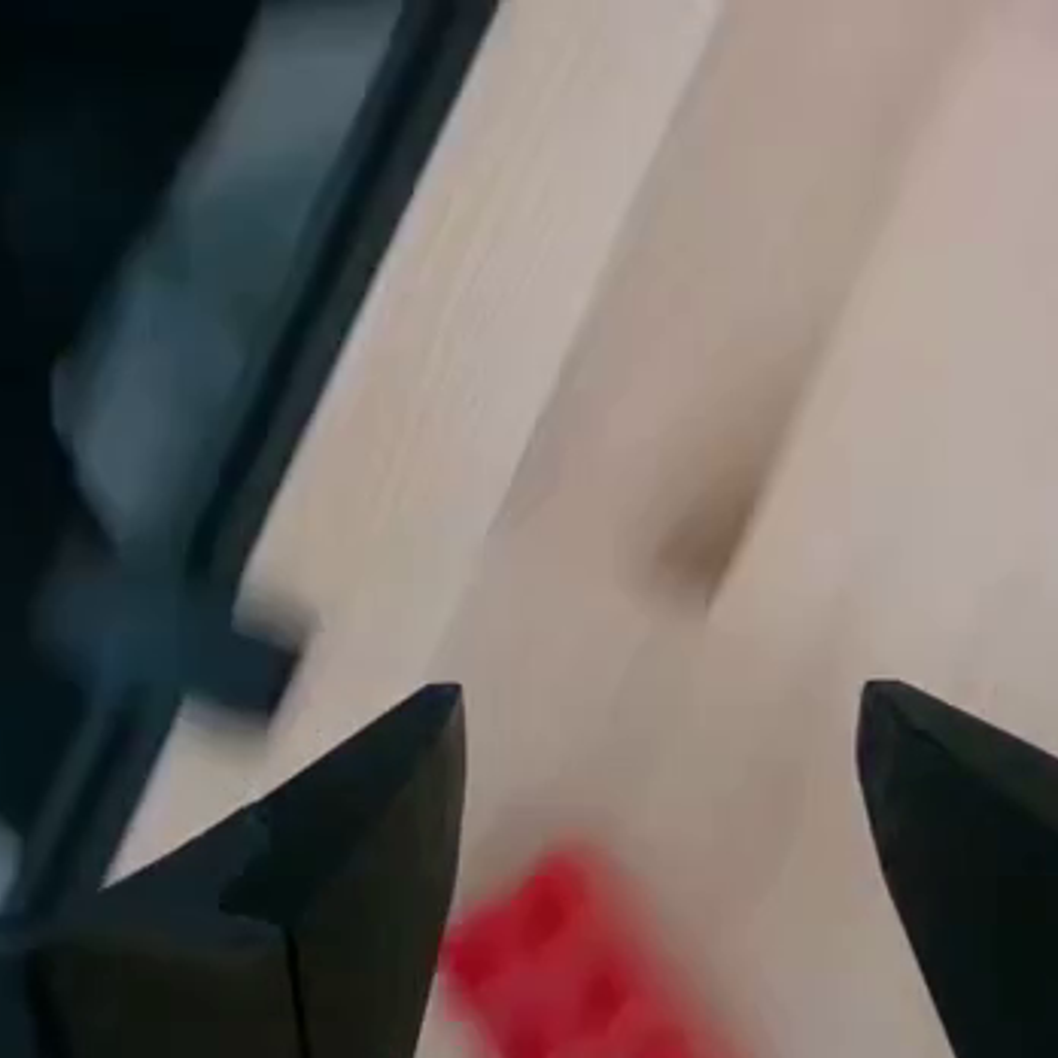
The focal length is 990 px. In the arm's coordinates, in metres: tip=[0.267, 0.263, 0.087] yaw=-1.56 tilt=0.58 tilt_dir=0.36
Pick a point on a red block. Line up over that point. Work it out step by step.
Red block: pixel (563, 992)
Where the gripper would land: (709, 727)
Offset right in the image ≈ -0.026 m
Offset up in the image ≈ -0.047 m
Image right, in the arm's axes = (cos(yaw), sin(yaw)) = (cos(-1.56), sin(-1.56)) = (0.011, -1.000)
Image up, in the arm's axes = (-sin(yaw), cos(yaw)) = (1.000, 0.011)
Move = offset right * image right + offset up * image up = -0.026 * (0.011, -1.000) + (-0.047) * (1.000, 0.011) = (-0.047, 0.025) m
Target = tip + move = (0.267, 0.263) + (-0.047, 0.025) = (0.220, 0.288) m
Distance to move = sqrt((-0.047)^2 + 0.025^2) = 0.053 m
Lined up already (within 0.02 m)? 0.053 >= 0.02, so no
